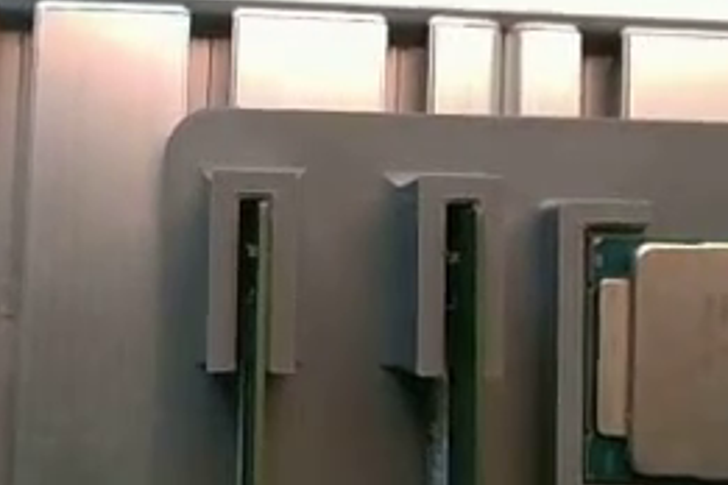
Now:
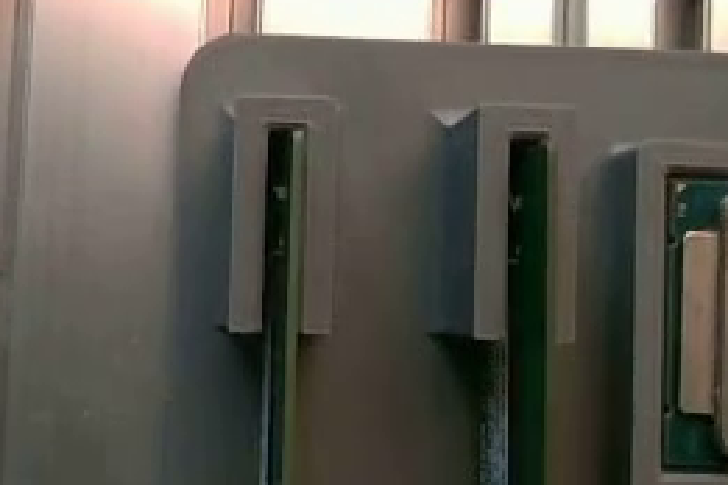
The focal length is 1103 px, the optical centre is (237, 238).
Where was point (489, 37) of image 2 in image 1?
[434, 105]
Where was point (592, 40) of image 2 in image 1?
[525, 107]
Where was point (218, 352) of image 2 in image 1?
[200, 384]
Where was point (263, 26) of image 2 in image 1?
[236, 97]
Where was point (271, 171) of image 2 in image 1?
[243, 233]
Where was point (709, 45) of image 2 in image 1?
[627, 111]
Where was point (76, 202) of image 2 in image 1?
[75, 254]
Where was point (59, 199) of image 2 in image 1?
[60, 252]
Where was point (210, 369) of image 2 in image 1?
[193, 399]
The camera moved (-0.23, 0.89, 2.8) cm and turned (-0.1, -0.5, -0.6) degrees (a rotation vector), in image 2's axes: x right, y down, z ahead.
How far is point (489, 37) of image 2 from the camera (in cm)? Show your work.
In image 1: (434, 105)
Lens distortion: small
With the camera's turn undone = (434, 105) rotated by (0.1, 0.5, 0.6) degrees = (445, 105)
Parallax in y = 105 - 37 = 68 px
Pixels from centre = 105 - 238 = -133 px
Depth = (focal length * move down - pixels from centre * move ahead) / parallax = (1103 * 0.89 - (-133) * 2.8) / 68 = (981.67 - (-372.4)) / 68 = 1354.07 / 68 = 19.9 cm
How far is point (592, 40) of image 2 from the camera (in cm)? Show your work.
In image 1: (525, 107)
Lens distortion: small
With the camera's turn undone = (525, 107) rotated by (0.1, 0.5, 0.6) degrees = (537, 108)
Parallax in y = 108 - 40 = 68 px
Pixels from centre = 108 - 238 = -130 px
Depth = (focal length * move down - pixels from centre * move ahead) / parallax = (1103 * 0.89 - (-130) * 2.8) / 68 = (981.67 - (-364)) / 68 = 1345.67 / 68 = 19.8 cm
